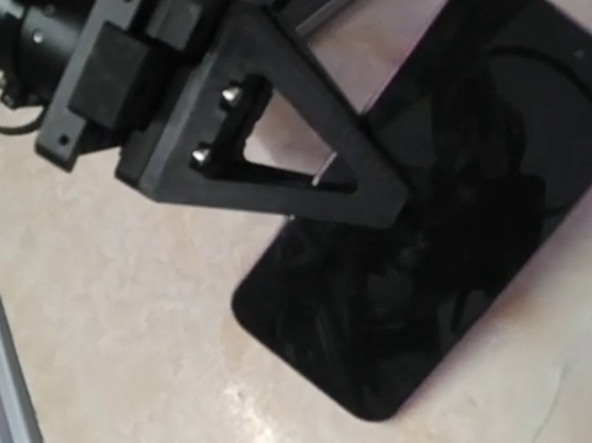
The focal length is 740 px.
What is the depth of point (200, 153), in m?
0.226
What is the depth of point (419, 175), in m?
0.227
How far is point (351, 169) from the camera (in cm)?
22.6
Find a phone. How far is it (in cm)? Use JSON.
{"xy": [509, 108], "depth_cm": 21.6}
